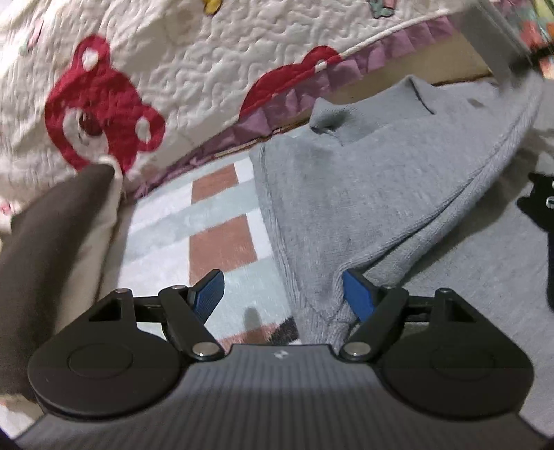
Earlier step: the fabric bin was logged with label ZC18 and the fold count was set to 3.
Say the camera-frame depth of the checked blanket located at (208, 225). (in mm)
276 millimetres.
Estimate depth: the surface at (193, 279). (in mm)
221 millimetres.
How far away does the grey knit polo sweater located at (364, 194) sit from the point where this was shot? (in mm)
189 millimetres.
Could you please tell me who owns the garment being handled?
I can't tell who owns the garment from this photo.
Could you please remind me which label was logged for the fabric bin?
ZC18
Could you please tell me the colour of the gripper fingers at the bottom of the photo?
Black
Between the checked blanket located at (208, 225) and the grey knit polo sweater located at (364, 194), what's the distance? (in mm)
168 millimetres.
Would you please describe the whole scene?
A soft grey garment lies on patterned bedding, with part of it pulled up towards the upper right. The bedding has a checked area and a pale quilted area with red bear shapes and a purple trim. A dark cushion-like object is on the left, and black gripper fingers are at the bottom.
